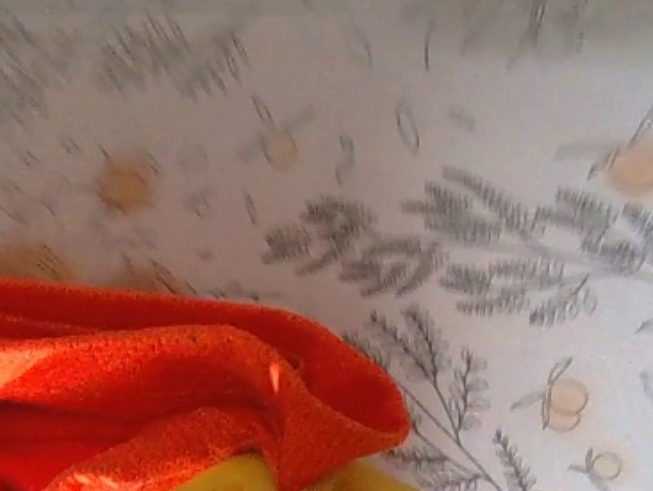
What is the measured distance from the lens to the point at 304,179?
0.190 m

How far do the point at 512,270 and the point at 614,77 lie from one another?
5.3 centimetres

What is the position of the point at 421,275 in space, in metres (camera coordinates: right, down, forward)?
(0.025, 0.008, 0.188)

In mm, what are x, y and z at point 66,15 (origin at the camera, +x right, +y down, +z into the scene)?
(-76, -68, 198)

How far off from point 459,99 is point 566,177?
0.108ft

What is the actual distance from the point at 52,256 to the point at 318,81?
0.098 meters

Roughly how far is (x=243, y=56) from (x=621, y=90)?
9.6 cm

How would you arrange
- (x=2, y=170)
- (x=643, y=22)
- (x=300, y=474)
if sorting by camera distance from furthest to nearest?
(x=2, y=170)
(x=643, y=22)
(x=300, y=474)

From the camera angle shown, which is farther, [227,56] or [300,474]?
[227,56]

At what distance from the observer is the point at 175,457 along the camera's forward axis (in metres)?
0.098

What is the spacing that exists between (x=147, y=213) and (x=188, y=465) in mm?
117

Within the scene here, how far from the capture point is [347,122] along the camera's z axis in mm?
186

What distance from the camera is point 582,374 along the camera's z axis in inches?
7.20

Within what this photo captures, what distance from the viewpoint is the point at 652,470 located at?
0.183m

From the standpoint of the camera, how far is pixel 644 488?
0.603 ft

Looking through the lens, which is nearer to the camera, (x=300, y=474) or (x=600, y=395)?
(x=300, y=474)

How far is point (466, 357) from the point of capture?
0.618 feet

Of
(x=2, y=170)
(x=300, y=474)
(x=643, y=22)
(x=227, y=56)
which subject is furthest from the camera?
(x=2, y=170)

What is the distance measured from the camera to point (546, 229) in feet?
0.588

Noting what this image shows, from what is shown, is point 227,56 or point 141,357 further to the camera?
point 227,56

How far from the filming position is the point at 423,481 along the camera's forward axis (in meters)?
0.196

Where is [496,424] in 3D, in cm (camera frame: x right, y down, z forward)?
(4.5, 4.7, 18.9)

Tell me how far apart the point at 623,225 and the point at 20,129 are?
17.2cm
